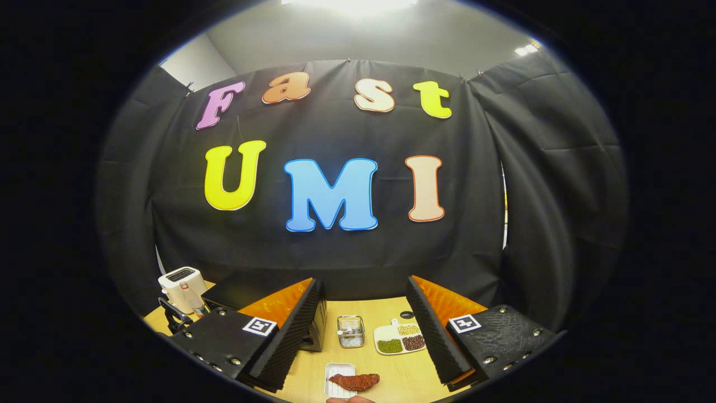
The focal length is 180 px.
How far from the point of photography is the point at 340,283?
62.6 cm

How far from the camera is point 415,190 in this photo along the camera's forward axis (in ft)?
2.194

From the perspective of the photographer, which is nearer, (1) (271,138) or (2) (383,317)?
(2) (383,317)

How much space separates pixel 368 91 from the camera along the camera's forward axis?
2.161 ft

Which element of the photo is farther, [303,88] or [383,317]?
[303,88]

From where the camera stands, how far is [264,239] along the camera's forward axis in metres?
0.595

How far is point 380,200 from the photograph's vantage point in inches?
25.73

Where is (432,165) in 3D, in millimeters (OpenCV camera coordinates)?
(305, -185, 679)

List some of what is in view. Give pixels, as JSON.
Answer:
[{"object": "meat", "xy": [354, 381]}]

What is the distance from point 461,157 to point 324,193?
0.623 m

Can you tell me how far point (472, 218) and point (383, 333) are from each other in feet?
2.035

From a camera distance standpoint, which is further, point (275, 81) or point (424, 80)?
point (424, 80)

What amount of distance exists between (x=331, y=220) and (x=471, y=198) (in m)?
0.592

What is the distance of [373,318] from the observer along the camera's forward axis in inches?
19.93

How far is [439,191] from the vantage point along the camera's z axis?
2.231 feet

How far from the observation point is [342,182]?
638 millimetres

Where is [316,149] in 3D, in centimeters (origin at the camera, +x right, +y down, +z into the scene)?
(-15.8, -23.6, 62.6)

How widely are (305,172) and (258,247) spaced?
1.218 feet
